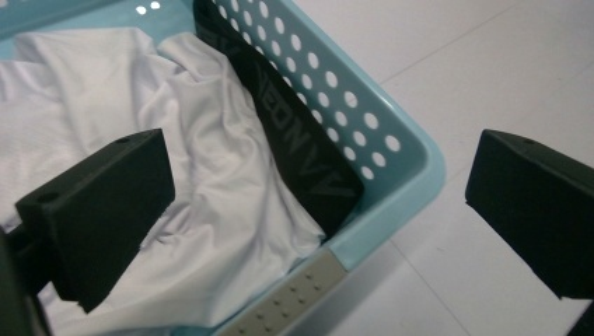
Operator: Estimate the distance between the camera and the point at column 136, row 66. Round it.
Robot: 19 cm.
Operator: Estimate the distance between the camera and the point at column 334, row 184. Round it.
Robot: 17 cm.
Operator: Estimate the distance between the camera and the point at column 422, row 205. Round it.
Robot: 11 cm.
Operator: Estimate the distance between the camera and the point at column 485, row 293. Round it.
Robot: 19 cm.
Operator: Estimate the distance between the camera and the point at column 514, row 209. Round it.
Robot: 7 cm.
